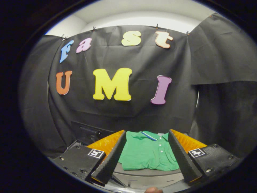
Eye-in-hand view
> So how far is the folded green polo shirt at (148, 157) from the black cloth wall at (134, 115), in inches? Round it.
21
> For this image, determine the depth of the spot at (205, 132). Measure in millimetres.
430
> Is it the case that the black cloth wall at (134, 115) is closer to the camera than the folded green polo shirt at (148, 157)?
no
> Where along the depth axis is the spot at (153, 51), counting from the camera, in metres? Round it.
0.68
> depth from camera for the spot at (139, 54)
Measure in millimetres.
701
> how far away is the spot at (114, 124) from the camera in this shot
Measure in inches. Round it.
32
